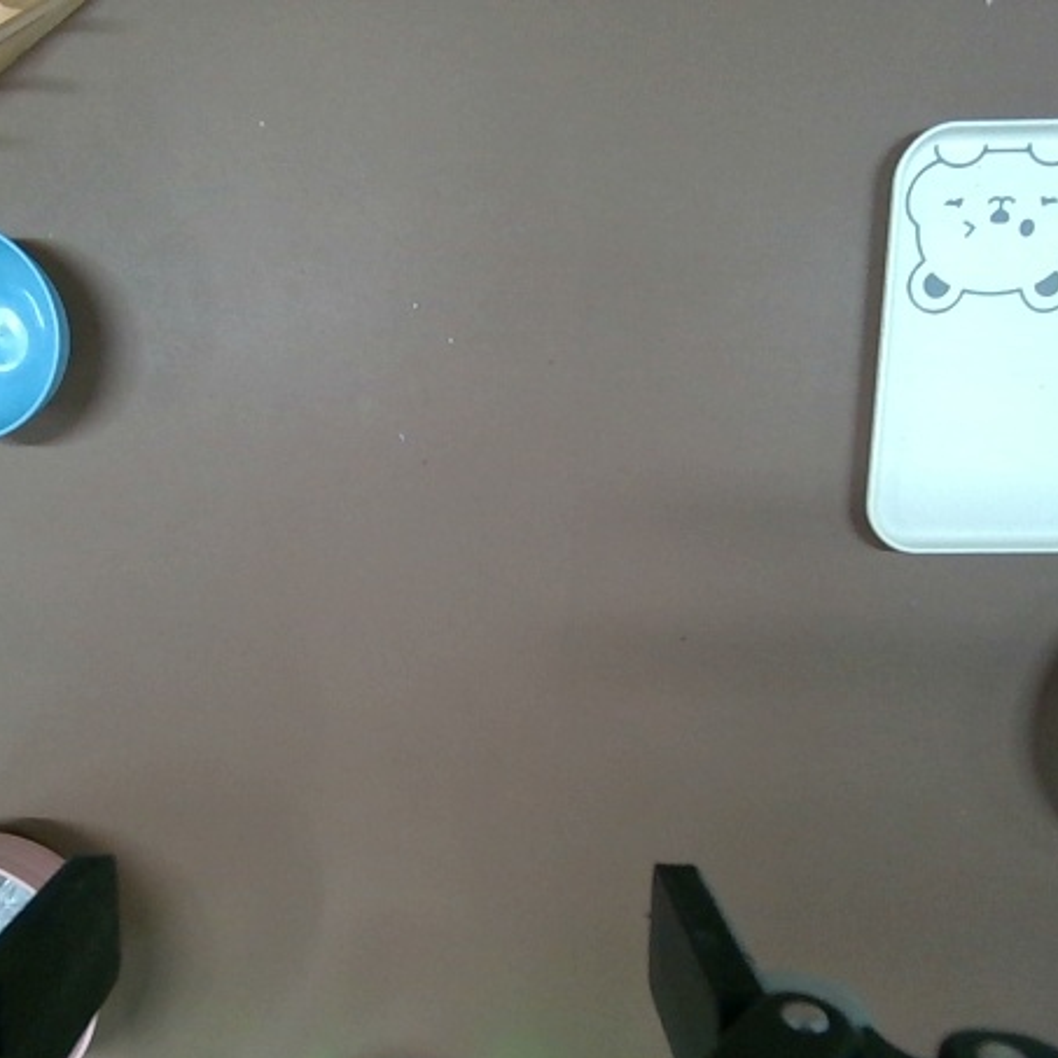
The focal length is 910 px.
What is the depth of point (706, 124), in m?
0.56
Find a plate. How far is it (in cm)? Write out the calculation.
Pixel: (1031, 349)
Edge pixels: (1025, 122), (1025, 550)
Size in pixels = 550 − 122 = 428 px
True size ≈ 26.8 cm
Depth = focal length × true size ÷ size in pixels = 910 × 26.8 ÷ 428 = 57.0 cm
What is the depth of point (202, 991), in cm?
70.1
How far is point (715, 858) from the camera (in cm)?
65.9
